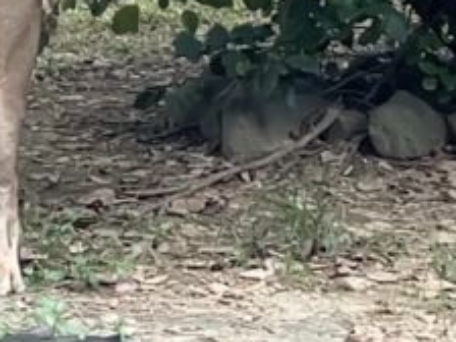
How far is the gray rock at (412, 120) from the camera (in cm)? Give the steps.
Endpoints: (367, 126), (447, 126)
True span: about 28.1 cm
Span in pixels = 447 - 367 = 80 px
Focal length: about 4320 px
Distance from the camera = focal length * true span / span in pixels = 4320 * 28.1 / 80 = 1517.4 cm
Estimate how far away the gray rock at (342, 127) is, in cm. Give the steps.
Endpoints: (326, 131), (366, 131)
True span: about 14.3 cm
Span in pixels = 366 - 326 = 40 px
Distance from the camera = focal length * true span / span in pixels = 4320 * 14.3 / 40 = 1544.4 cm
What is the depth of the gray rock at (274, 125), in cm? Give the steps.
Endpoints: (221, 111), (328, 106)
True span: about 38.2 cm
Span in pixels = sqrt((328 - 221)^2 + (111 - 106)^2) = 107 px
Distance from the camera = focal length * true span / span in pixels = 4320 * 38.2 / 107 = 1542.3 cm
